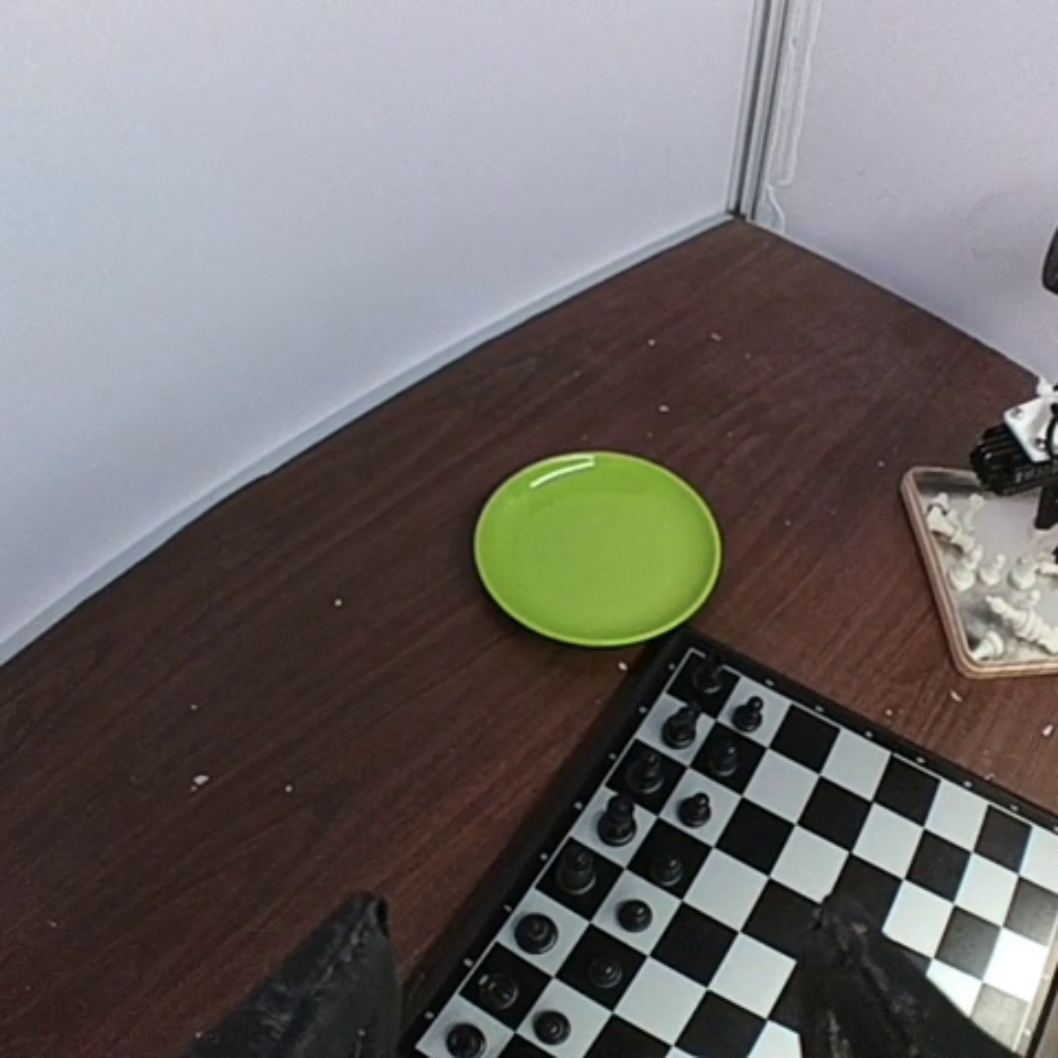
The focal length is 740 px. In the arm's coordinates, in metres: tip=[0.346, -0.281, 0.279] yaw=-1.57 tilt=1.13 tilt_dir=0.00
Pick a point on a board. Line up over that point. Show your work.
Board: at (827, 805)
Where the gripper would land: (588, 1034)
Offset right in the image ≈ 0.121 m
Offset up in the image ≈ 0.112 m
Image right, in the arm's axes = (cos(yaw), sin(yaw)) = (cos(-1.57), sin(-1.57)) = (0.001, -1.000)
Image up, in the arm's axes = (-sin(yaw), cos(yaw)) = (1.000, 0.001)
Move = offset right · image right + offset up · image up = 0.121 · (0.001, -1.000) + 0.112 · (1.000, 0.001) = (0.112, -0.121) m
Goal = tip + move = (0.346, -0.281) + (0.112, -0.121) = (0.458, -0.402) m
Length of the move = √(0.112² + (-0.121)²) = 0.165 m
Lined up already (within 0.02 m)? 0.165 ≥ 0.02, so no
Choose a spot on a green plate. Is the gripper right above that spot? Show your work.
Green plate: at (598, 549)
Where the gripper would land: (588, 1034)
Offset right in the image ≈ 0.001 m
Offset up in the image ≈ 0.282 m
Image right, in the arm's axes = (cos(yaw), sin(yaw)) = (cos(-1.57), sin(-1.57)) = (0.001, -1.000)
Image up, in the arm's axes = (-sin(yaw), cos(yaw)) = (1.000, 0.001)
Move = offset right · image right + offset up · image up = 0.001 · (0.001, -1.000) + 0.282 · (1.000, 0.001) = (0.282, -0.001) m
Goal = tip + move = (0.346, -0.281) + (0.282, -0.001) = (0.628, -0.282) m
Length of the move = √(0.282² + (-0.001)²) = 0.282 m
Lined up (within 0.02 m)? 0.282 ≥ 0.02, so no
